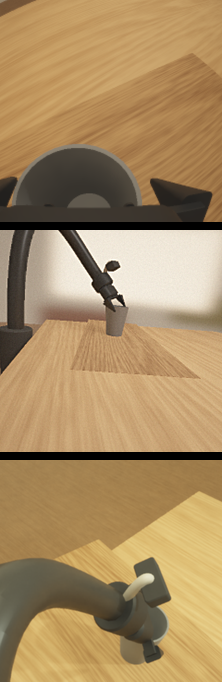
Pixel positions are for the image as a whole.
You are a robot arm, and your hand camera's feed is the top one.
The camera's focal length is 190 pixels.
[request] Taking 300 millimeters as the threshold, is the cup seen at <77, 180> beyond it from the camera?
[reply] no
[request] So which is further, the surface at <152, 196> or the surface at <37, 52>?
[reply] surface at <37, 52>
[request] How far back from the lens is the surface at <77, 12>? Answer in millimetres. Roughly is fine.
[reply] 484
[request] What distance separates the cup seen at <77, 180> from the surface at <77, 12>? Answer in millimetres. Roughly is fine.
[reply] 478
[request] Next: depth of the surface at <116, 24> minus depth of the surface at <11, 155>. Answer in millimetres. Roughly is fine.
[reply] 201
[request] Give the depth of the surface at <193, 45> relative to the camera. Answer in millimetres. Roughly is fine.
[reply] 386
